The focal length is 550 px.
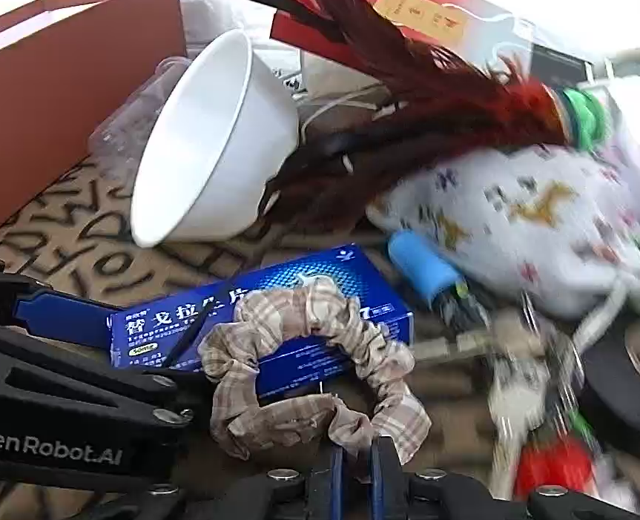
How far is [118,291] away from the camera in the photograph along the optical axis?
0.26m

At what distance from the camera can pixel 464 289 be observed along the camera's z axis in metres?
0.22

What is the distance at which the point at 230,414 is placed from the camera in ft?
0.49

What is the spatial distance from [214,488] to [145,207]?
17.1 cm

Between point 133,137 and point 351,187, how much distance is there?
0.490ft

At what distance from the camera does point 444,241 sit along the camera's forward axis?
0.24 meters

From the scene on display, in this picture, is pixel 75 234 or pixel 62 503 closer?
pixel 62 503

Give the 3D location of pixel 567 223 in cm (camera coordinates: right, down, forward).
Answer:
(9.1, -1.5, 19.1)

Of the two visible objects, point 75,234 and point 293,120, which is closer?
point 293,120

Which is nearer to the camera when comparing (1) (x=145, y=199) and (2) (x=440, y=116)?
(2) (x=440, y=116)

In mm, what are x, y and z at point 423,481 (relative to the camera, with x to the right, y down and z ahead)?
(19, 40, 94)

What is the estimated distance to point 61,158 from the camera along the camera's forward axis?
36.0 centimetres

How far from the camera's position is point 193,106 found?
0.31 metres

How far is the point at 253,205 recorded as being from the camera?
0.828 ft

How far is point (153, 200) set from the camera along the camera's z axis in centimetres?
29.5

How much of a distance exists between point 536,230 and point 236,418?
5.12 inches

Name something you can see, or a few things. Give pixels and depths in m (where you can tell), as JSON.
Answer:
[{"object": "beige plaid scrunchie", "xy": [313, 378]}, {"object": "reindeer-print pouch", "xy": [521, 222], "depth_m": 0.206}]

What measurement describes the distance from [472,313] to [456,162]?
7.6 cm
